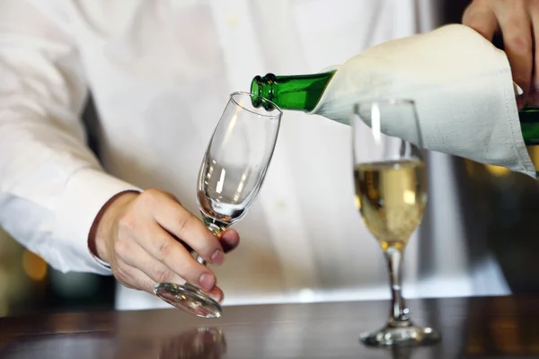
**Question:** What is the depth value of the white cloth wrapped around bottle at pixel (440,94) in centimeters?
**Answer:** About 95.9 centimeters.

